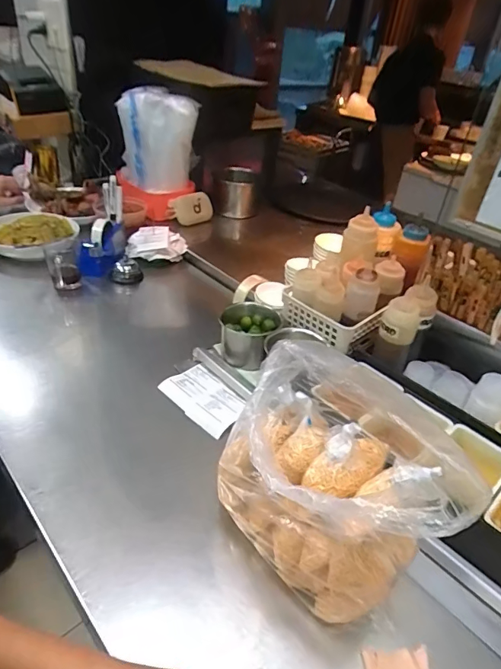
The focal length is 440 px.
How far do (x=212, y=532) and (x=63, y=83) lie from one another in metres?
1.673

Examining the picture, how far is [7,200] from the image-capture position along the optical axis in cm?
133.6

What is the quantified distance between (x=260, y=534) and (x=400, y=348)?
1.214ft

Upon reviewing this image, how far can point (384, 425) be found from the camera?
62.8cm

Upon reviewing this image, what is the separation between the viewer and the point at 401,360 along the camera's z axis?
0.726 meters

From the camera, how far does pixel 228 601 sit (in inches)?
19.68

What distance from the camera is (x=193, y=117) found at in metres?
1.192

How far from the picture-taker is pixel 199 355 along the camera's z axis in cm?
84.4

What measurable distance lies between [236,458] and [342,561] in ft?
0.490

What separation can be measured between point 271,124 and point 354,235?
78.5cm

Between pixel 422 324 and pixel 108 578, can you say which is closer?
pixel 108 578

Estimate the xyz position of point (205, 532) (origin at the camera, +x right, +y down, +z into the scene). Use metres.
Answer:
(-0.057, 0.256, 0.572)

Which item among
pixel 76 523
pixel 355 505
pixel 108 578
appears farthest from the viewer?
pixel 76 523

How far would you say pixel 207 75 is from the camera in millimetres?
1346

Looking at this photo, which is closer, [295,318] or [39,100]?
[295,318]

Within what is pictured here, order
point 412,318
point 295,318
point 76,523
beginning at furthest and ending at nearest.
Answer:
1. point 295,318
2. point 412,318
3. point 76,523

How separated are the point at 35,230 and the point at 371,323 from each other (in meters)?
0.871

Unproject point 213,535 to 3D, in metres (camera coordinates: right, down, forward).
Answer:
(-0.047, 0.257, 0.569)

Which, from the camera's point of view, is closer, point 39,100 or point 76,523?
point 76,523

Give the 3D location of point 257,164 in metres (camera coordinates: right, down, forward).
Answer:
(0.024, -0.568, 1.489)

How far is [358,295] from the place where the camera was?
2.532ft

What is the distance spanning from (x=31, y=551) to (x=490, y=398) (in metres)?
1.428

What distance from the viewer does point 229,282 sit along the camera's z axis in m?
1.252
